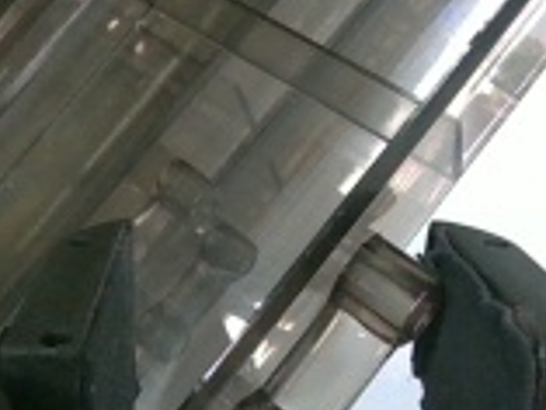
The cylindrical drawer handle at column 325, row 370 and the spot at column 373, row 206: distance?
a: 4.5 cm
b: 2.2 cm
b
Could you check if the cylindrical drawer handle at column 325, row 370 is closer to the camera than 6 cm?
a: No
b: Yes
a
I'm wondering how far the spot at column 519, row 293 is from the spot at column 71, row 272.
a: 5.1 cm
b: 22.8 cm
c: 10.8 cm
a
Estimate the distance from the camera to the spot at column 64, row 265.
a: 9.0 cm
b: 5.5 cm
a
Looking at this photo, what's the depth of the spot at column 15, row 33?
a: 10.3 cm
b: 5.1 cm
a
